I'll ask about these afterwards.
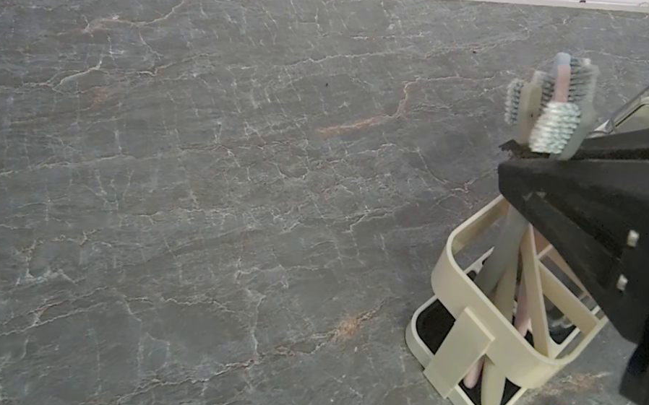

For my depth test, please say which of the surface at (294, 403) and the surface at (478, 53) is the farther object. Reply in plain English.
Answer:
Measured from the camera, the farther of the surface at (294, 403) and the surface at (478, 53) is the surface at (478, 53).
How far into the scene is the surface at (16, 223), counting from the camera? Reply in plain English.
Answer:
In camera coordinates, the surface at (16, 223) has a depth of 36.7 centimetres.
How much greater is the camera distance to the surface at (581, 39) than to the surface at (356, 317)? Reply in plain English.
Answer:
The extra depth of the surface at (581, 39) over the surface at (356, 317) is 18.8 centimetres.
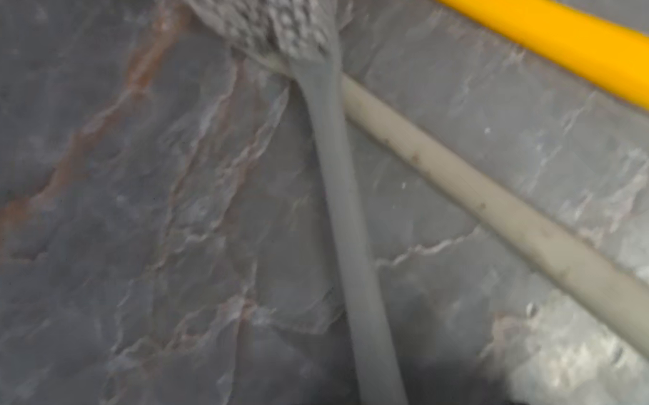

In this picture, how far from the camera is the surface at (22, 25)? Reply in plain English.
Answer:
The distance from the camera to the surface at (22, 25) is 10.8 centimetres.
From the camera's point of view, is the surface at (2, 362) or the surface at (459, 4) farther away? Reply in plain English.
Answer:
Given the surface at (459, 4) and the surface at (2, 362), the farther one from the lens is the surface at (2, 362).
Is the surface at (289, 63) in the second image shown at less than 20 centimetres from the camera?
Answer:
Yes
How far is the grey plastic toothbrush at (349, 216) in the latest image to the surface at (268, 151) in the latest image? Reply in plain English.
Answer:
distance from the grey plastic toothbrush at (349, 216) in the latest image to the surface at (268, 151) in the latest image is roughly 2.1 centimetres
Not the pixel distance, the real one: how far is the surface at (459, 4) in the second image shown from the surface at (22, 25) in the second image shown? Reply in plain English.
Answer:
A string stretched from the surface at (459, 4) in the second image shown to the surface at (22, 25) in the second image shown would measure 9.0 centimetres.
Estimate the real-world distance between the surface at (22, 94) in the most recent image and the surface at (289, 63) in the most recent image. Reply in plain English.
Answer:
Straight-line distance, the surface at (22, 94) in the most recent image to the surface at (289, 63) in the most recent image: 5.6 centimetres.
